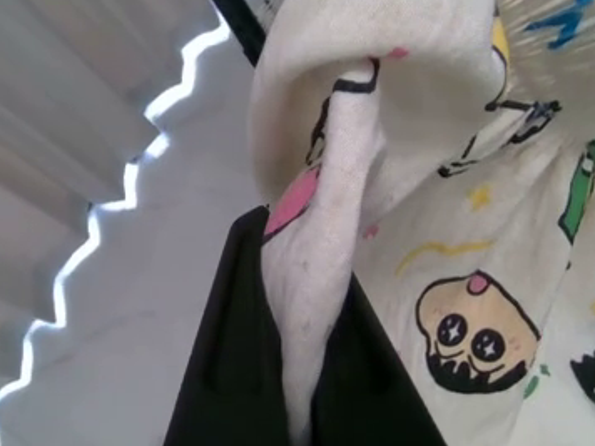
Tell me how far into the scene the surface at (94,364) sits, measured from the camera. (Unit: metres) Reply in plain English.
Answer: Looking through the camera, the surface at (94,364) is about 1.29 metres away.
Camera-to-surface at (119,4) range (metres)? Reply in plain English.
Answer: The photo places the surface at (119,4) at a depth of 1.21 metres.
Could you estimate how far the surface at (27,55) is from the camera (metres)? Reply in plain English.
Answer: The range from the camera to the surface at (27,55) is 1.02 metres.
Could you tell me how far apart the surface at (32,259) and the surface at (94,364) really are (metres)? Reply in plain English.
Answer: distance from the surface at (32,259) to the surface at (94,364) is roughly 0.33 metres
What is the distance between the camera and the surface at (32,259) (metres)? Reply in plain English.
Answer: The photo places the surface at (32,259) at a depth of 1.13 metres.
